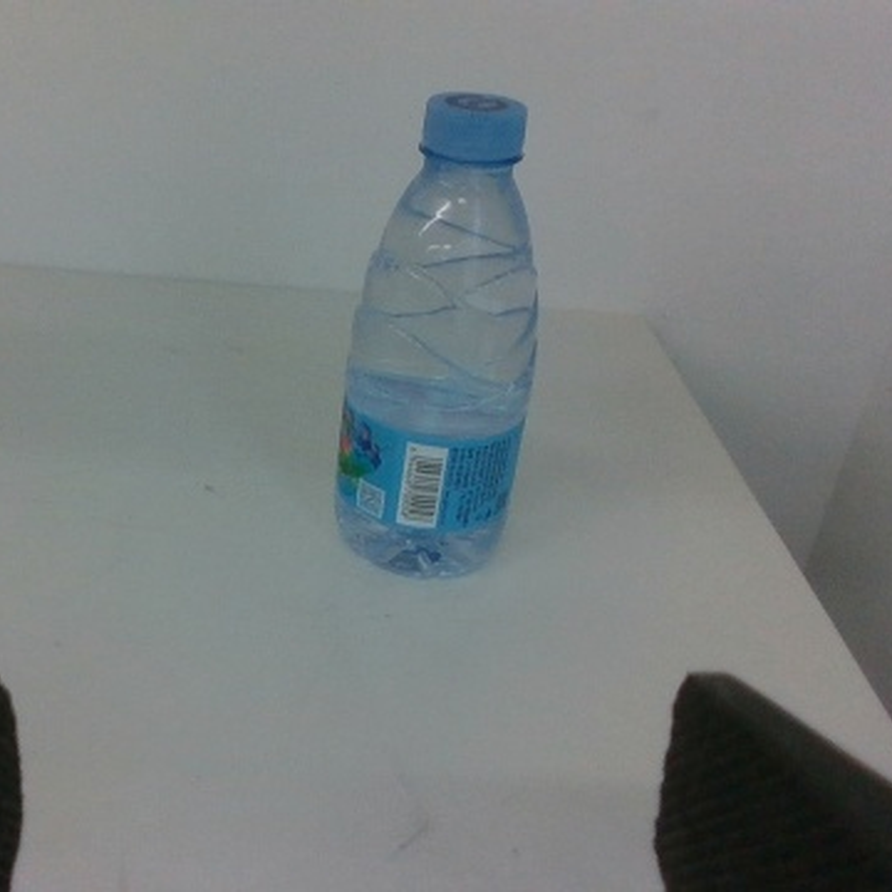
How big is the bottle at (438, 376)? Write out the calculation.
Physical size ≈ 16.9 cm
Opposite edges: (412, 576), (476, 95)
Size in pixels = sqrt((476 - 412)^2 + (576 - 95)^2) = 485 px
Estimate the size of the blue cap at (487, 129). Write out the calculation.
Physical size ≈ 3.2 cm
Opposite edges: (423, 124), (525, 132)
Size in pixels = sqrt((525 - 423)^2 + (132 - 124)^2) = 102 px
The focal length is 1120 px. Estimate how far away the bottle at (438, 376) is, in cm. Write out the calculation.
Depth = focal length * physical size / size in pixels = 1120 * 16.9 / 485 = 39.0 cm
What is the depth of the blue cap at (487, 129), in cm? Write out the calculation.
Depth = focal length * physical size / size in pixels = 1120 * 3.2 / 102 = 35.1 cm
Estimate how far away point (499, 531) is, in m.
0.421
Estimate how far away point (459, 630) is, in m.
0.392
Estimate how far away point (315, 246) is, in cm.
63.7
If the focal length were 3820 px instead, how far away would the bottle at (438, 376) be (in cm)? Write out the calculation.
Depth = focal length * physical size / size in pixels = 3820 * 16.9 / 485 = 133.1 cm
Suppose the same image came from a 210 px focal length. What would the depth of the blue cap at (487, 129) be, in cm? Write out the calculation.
Depth = focal length * physical size / size in pixels = 210 * 3.2 / 102 = 6.6 cm
